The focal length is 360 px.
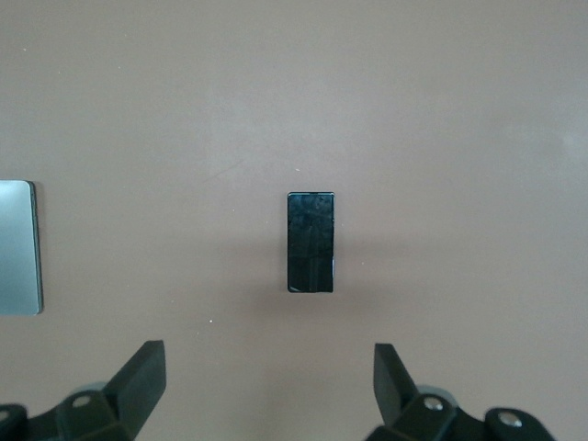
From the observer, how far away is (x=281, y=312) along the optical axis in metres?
0.571

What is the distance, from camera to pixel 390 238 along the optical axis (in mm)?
559

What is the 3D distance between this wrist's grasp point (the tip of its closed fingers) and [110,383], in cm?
7.0

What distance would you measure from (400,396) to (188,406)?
1.889ft

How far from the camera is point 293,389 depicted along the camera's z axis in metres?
0.584

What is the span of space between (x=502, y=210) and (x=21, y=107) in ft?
2.480

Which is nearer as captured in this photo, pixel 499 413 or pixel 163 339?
pixel 499 413

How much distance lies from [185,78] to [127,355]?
0.448 metres

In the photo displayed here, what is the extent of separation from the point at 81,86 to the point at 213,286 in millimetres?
363

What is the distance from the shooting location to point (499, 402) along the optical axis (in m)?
0.588

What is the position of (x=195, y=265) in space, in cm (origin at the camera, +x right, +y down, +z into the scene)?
(-16.0, 6.8, 56.1)

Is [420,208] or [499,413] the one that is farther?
[420,208]

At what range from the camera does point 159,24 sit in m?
0.522

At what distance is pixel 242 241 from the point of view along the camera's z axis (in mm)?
558

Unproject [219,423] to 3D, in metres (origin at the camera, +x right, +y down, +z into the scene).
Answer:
(-0.129, 0.336, 0.590)

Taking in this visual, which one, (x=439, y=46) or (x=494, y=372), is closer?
(x=439, y=46)

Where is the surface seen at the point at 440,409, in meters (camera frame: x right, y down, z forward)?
(0.041, 0.054, 0.101)

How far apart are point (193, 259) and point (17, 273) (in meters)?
0.276

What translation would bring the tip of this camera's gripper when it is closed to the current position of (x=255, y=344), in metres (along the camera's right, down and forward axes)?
(-0.055, 0.138, 0.412)

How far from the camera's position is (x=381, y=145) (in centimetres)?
54.3

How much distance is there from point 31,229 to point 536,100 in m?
0.800

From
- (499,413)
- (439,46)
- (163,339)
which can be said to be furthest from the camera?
(163,339)

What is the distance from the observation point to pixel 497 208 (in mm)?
554

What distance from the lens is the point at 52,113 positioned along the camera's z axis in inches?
21.06

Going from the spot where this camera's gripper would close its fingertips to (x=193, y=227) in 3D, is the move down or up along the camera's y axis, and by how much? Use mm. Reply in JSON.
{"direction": "up", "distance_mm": 51}

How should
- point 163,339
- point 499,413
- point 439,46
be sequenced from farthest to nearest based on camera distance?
point 163,339 > point 439,46 > point 499,413

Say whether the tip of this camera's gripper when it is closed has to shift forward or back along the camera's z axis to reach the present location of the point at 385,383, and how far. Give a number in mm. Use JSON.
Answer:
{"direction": "back", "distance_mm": 35}
